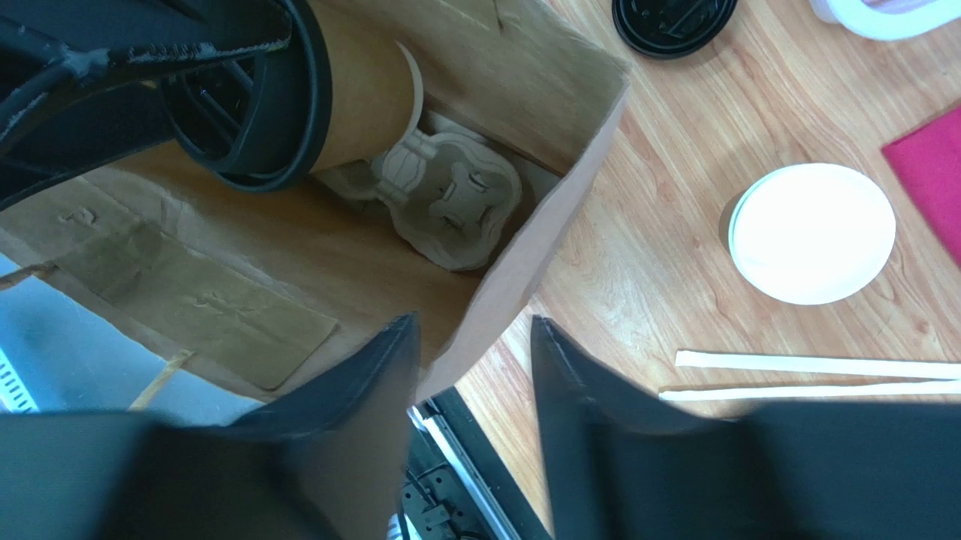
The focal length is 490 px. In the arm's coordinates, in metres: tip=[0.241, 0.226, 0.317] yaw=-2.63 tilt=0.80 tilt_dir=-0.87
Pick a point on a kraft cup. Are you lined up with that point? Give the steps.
Kraft cup: pixel (356, 96)
Where the gripper would land if lowered vertically: (541, 254)
Error right in the image ≈ -0.061 m
Error up in the image ≈ 0.086 m
Image right, in the arm's axes = (cos(yaw), sin(yaw)) = (cos(-2.63), sin(-2.63)) = (-0.872, -0.490)
Image up, in the arm's axes = (-sin(yaw), cos(yaw)) = (0.490, -0.872)
Move = error right × image right + error up × image up = -0.061 × (-0.872, -0.490) + 0.086 × (0.490, -0.872) = (0.095, -0.045) m
Target = tip + move = (0.241, 0.226) + (0.095, -0.045) = (0.336, 0.181) m
Distance to move = √(0.095² + (-0.045)²) = 0.105 m
Lined up (within 0.02 m)? 0.105 ≥ 0.02, so no
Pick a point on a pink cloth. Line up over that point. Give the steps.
Pink cloth: pixel (931, 169)
Where the gripper would land if lowered vertically: (541, 254)
Error right in the image ≈ 0.291 m
Error up in the image ≈ 0.066 m
Image right, in the arm's axes = (cos(yaw), sin(yaw)) = (cos(-2.63), sin(-2.63)) = (-0.872, -0.490)
Image up, in the arm's axes = (-sin(yaw), cos(yaw)) = (0.490, -0.872)
Move = error right × image right + error up × image up = 0.291 × (-0.872, -0.490) + 0.066 × (0.490, -0.872) = (-0.221, -0.200) m
Target = tip + move = (0.241, 0.226) + (-0.221, -0.200) = (0.020, 0.026) m
Distance to move = √((-0.221)² + (-0.200)²) = 0.298 m
Already lined up (within 0.02 m)? 0.298 ≥ 0.02, so no
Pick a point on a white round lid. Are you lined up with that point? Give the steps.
White round lid: pixel (813, 231)
Where the gripper would land if lowered vertically: (541, 254)
Error right in the image ≈ 0.176 m
Error up in the image ≈ 0.023 m
Image right, in the arm's axes = (cos(yaw), sin(yaw)) = (cos(-2.63), sin(-2.63)) = (-0.872, -0.490)
Image up, in the arm's axes = (-sin(yaw), cos(yaw)) = (0.490, -0.872)
Move = error right × image right + error up × image up = 0.176 × (-0.872, -0.490) + 0.023 × (0.490, -0.872) = (-0.142, -0.106) m
Target = tip + move = (0.241, 0.226) + (-0.142, -0.106) = (0.099, 0.120) m
Distance to move = √((-0.142)² + (-0.106)²) = 0.177 m
Lined up (within 0.02 m)? 0.177 ≥ 0.02, so no
